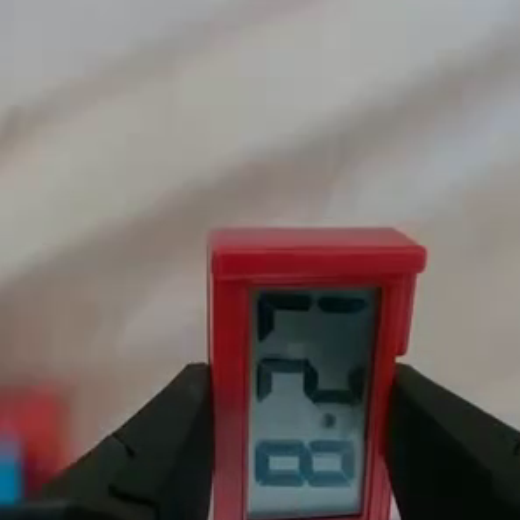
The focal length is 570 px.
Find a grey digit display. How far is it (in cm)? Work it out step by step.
Pixel: (314, 323)
Endpoints: (251, 402), (367, 406)
Apparent size = √((367 − 251)² + (406 − 402)²) = 116 px
True size ≈ 2.0 cm
Distance from the camera = focal length × true size ÷ apparent size = 570 × 2.0 ÷ 116 = 9.8 cm
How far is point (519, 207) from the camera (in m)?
0.222
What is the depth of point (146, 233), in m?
0.204
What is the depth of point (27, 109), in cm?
18.5
